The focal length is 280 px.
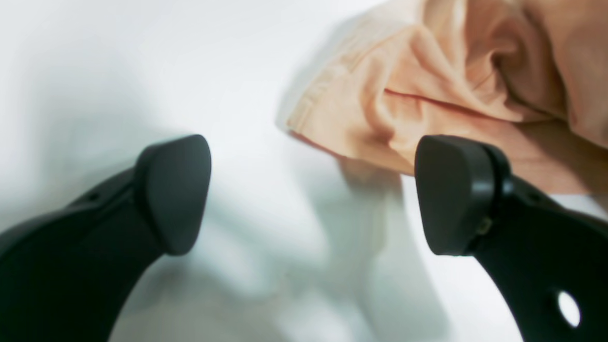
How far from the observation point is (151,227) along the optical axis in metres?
0.076

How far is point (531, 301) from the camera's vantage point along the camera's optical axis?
0.059 m

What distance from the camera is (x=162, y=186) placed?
7.6 cm

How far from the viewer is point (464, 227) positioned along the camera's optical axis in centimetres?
7.0

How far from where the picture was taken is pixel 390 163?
124 mm

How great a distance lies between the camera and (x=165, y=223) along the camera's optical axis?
0.077 metres

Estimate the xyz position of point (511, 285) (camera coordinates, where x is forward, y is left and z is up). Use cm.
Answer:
(6.4, -5.0, -2.8)

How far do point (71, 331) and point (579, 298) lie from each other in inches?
3.92

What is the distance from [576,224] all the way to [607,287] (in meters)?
0.011

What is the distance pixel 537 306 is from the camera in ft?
0.190

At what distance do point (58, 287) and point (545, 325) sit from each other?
0.099m

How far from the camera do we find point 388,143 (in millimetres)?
124

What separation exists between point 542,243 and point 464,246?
0.019 metres

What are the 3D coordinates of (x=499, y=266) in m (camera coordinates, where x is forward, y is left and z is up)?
(0.068, -0.049, -0.024)

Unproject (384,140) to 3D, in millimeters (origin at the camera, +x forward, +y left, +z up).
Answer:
(124, -36, 14)

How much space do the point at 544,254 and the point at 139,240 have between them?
0.094 m

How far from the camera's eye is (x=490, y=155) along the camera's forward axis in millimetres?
68

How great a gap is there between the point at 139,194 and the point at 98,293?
0.023 m
